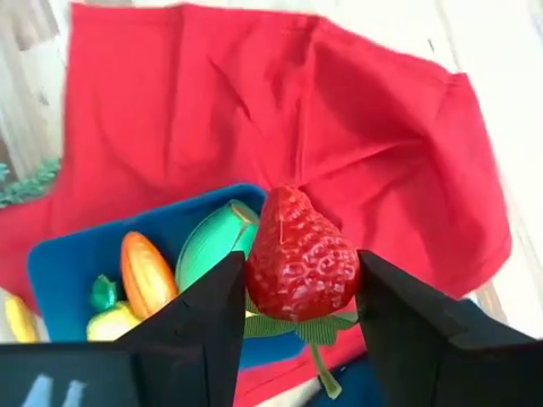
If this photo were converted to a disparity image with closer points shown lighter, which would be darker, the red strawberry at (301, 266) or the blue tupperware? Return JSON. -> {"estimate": "the blue tupperware"}
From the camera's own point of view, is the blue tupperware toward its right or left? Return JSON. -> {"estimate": "left"}
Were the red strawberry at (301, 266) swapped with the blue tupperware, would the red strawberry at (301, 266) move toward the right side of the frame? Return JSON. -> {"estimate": "no"}
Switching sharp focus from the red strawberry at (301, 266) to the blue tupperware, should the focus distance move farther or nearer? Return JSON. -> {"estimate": "farther"}
